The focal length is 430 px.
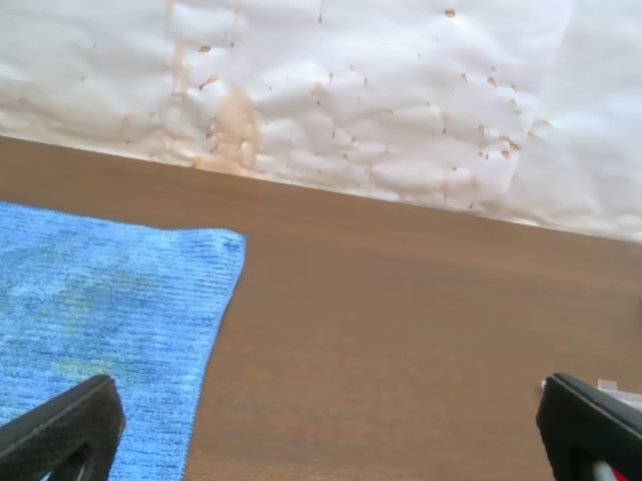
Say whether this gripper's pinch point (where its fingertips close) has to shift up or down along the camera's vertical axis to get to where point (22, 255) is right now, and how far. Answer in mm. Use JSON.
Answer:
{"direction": "up", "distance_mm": 23}

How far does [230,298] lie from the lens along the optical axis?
14.85 inches

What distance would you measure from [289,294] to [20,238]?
0.828ft

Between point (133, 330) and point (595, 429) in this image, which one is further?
point (133, 330)

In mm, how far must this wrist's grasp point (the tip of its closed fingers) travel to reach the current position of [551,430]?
48

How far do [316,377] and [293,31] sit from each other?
41.6 cm

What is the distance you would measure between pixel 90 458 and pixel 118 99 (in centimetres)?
57.8

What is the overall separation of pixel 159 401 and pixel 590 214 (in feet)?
2.049

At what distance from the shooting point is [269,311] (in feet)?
1.218

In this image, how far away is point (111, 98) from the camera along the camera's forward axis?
0.569 meters

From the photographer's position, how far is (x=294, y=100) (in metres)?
0.564

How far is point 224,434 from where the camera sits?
265mm

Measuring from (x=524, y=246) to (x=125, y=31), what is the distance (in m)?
0.577

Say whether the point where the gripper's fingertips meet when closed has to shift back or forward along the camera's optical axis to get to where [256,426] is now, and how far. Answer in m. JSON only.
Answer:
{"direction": "forward", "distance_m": 0.178}

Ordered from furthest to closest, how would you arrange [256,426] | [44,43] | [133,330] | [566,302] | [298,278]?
[44,43] → [566,302] → [298,278] → [133,330] → [256,426]

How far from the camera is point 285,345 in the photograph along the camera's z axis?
0.341 metres

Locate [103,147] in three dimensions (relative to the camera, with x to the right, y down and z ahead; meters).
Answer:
(-0.302, -0.129, 0.599)

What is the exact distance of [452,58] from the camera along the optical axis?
0.536m

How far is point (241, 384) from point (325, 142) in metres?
0.375

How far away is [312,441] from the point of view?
27.2 cm

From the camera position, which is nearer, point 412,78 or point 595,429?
point 595,429

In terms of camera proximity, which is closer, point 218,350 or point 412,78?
point 218,350

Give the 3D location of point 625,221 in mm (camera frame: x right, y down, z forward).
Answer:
(447, -28, 632)

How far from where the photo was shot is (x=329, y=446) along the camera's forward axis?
0.891ft

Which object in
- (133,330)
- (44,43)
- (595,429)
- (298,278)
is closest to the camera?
(595,429)

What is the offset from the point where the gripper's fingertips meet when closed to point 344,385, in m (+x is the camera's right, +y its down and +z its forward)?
(0.017, 0.070, 0.220)

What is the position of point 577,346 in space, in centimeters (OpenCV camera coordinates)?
(23.9, 9.9, 40.2)
